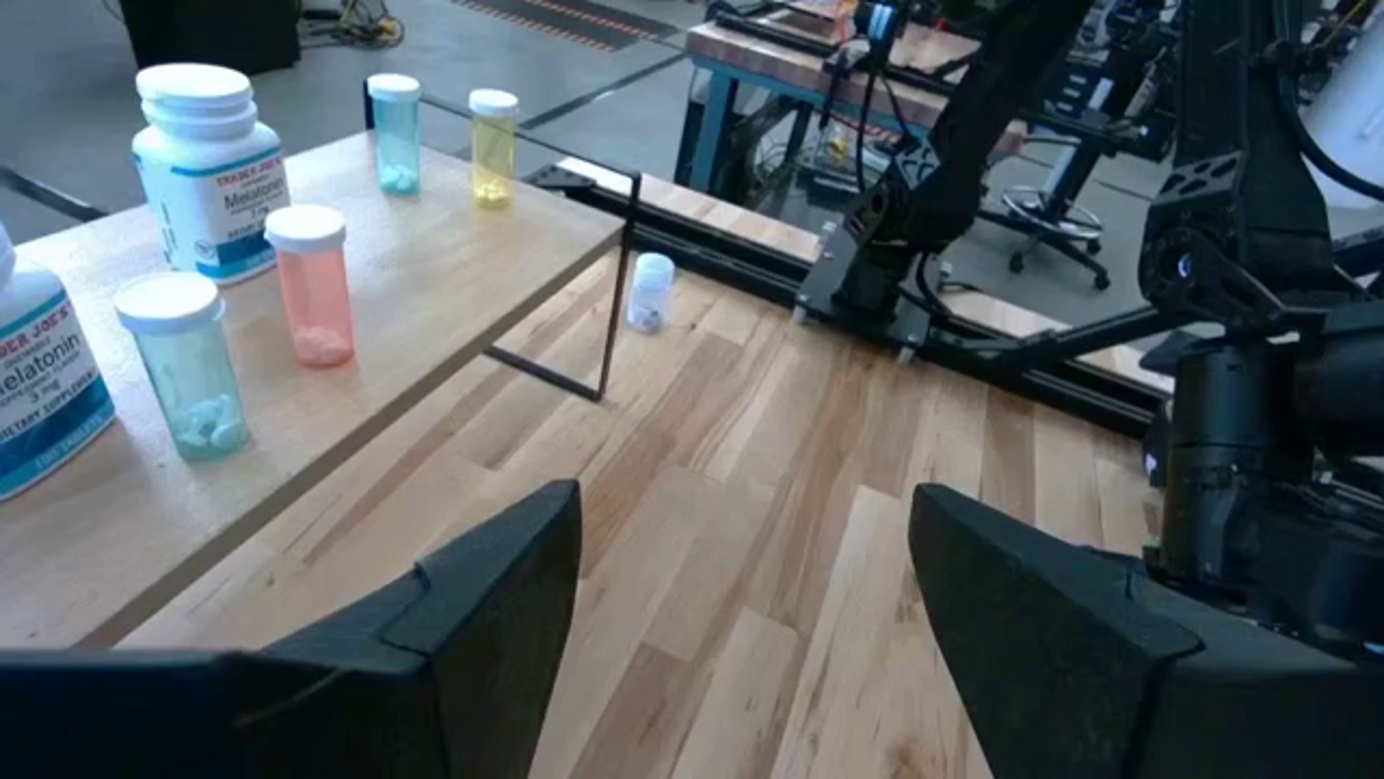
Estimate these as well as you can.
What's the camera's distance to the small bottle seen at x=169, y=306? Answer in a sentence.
From the lens, the small bottle seen at x=169, y=306 is about 21.0 cm away.
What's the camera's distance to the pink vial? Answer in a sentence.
From the lens, the pink vial is about 25.5 cm away.
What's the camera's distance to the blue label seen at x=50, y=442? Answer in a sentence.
From the lens, the blue label seen at x=50, y=442 is about 22.2 cm away.
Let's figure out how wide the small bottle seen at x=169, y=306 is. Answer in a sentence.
The width across the small bottle seen at x=169, y=306 works out to 2.4 cm.
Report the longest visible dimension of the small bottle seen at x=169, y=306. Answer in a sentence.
From one end to the other, the small bottle seen at x=169, y=306 is roughly 6.3 cm.
